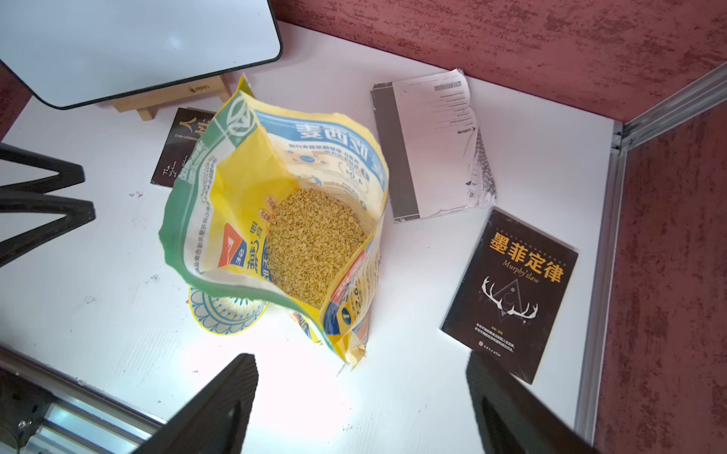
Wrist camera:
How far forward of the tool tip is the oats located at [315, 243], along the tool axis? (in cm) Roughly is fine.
The oats located at [315, 243]: 23 centimeters.
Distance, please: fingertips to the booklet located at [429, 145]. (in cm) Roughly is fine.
43 centimeters in a straight line.
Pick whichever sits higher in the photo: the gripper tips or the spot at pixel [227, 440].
The gripper tips are higher in the photo.
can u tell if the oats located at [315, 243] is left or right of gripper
Should be left.
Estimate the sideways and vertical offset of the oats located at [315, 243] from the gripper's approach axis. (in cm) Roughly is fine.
It's 6 centimeters to the left and 9 centimeters down in the gripper's frame.
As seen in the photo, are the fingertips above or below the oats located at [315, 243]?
The fingertips appear below the oats located at [315, 243] in the photo.
